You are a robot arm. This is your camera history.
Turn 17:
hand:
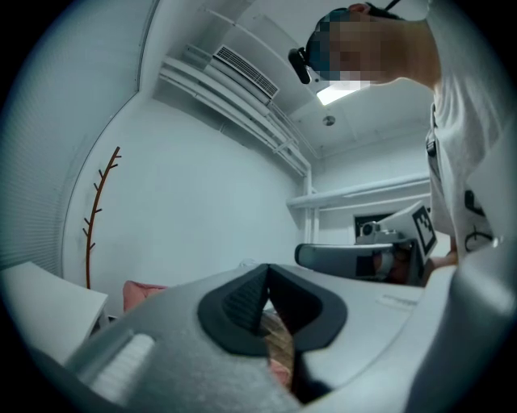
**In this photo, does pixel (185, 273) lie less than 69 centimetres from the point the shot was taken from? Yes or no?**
No.

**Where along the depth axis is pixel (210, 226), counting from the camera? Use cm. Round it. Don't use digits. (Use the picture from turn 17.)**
One hundred thirty centimetres.

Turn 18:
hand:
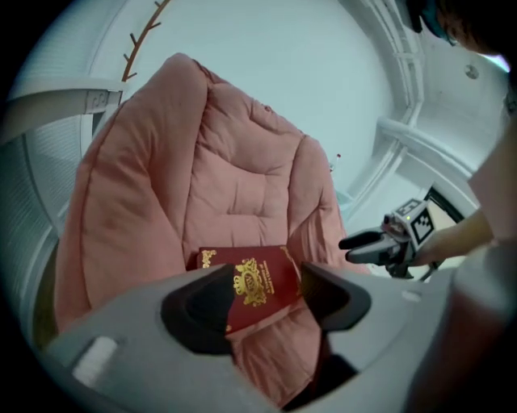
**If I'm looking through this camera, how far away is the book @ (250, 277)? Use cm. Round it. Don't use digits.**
Twenty-four centimetres.

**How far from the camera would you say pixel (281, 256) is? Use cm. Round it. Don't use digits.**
Thirty-four centimetres.

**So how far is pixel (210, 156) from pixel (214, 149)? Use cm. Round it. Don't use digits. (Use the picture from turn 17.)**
Thirteen centimetres.

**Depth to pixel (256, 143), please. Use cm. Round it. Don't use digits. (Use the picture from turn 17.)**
One hundred ninety-four centimetres.

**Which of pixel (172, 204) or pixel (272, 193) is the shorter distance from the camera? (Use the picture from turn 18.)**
Pixel (172, 204).

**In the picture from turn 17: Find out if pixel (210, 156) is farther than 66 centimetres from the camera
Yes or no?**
Yes.

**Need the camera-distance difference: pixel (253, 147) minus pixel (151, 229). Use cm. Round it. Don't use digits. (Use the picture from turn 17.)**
Ninety-nine centimetres.

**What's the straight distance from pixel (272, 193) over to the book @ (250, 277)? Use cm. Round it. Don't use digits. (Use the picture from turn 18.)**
Twenty-six centimetres.

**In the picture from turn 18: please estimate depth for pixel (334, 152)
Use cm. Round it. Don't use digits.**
One hundred twenty-seven centimetres.

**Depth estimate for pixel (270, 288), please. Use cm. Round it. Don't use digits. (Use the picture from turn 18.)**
Twenty-six centimetres.

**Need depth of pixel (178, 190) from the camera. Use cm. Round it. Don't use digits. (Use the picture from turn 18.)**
Twenty centimetres.

